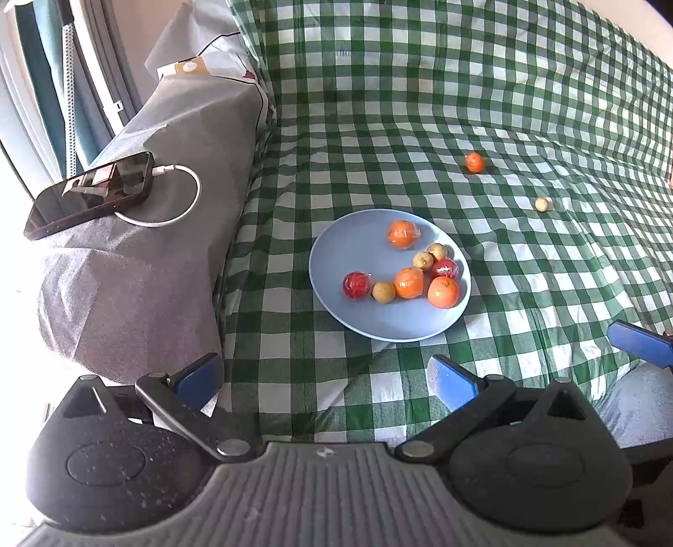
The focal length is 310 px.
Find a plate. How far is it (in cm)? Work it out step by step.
Location: (353, 244)
Edges: (309, 258), (469, 292)
Size in pixels = sqrt((469 - 309)^2 + (292 - 258)^2) = 164 px
Actual size ≈ 19.2 cm
Depth = focal length * actual size / size in pixels = 310 * 19.2 / 164 = 36.3 cm
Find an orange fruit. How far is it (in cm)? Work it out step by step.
Location: (407, 282)
Edges: (408, 267), (408, 298)
Size in pixels = 298 - 267 = 31 px
Actual size ≈ 3.5 cm
Depth = focal length * actual size / size in pixels = 310 * 3.5 / 31 = 35.0 cm
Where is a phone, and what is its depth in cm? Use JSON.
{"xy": [120, 185], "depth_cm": 23.6}
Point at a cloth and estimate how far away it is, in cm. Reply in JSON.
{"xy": [386, 91], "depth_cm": 57.1}
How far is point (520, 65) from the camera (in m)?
0.487
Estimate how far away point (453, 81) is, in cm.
54.4
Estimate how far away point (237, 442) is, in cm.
6.0
